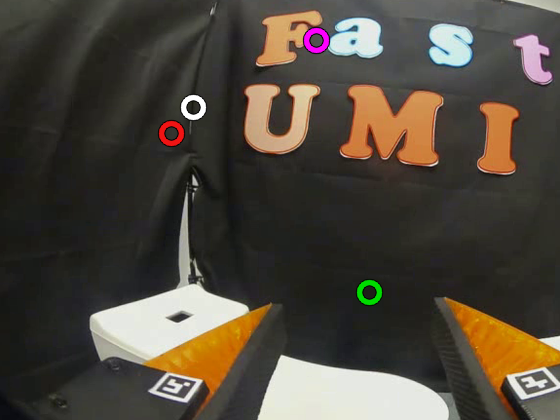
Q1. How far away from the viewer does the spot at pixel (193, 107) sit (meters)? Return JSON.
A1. {"value_m": 1.43}

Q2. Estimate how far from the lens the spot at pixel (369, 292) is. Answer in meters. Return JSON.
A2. {"value_m": 1.21}

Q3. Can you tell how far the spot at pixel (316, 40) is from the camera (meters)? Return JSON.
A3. {"value_m": 1.23}

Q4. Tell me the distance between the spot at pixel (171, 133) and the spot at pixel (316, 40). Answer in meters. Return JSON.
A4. {"value_m": 0.79}

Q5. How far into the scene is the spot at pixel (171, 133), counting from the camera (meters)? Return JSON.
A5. {"value_m": 1.34}

